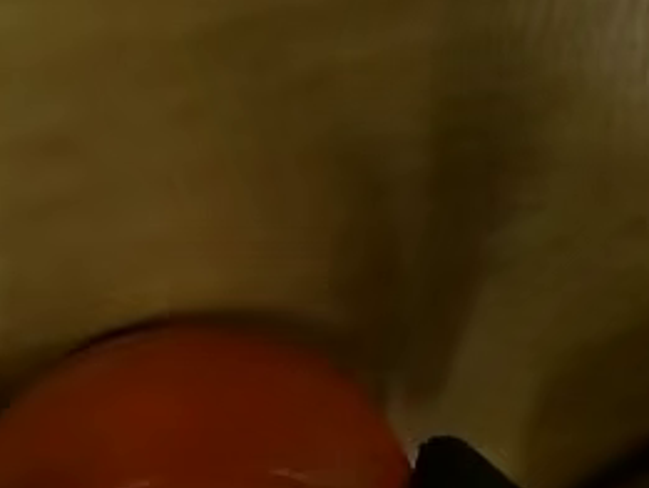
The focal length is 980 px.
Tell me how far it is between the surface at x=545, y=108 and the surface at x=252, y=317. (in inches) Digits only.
1.3
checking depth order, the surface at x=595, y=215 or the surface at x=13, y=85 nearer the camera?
surface at x=13, y=85
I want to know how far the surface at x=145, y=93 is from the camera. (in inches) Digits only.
3.1
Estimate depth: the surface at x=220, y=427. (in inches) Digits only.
3.0
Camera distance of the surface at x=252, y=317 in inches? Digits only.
3.6
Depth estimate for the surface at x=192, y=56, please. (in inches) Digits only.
3.0
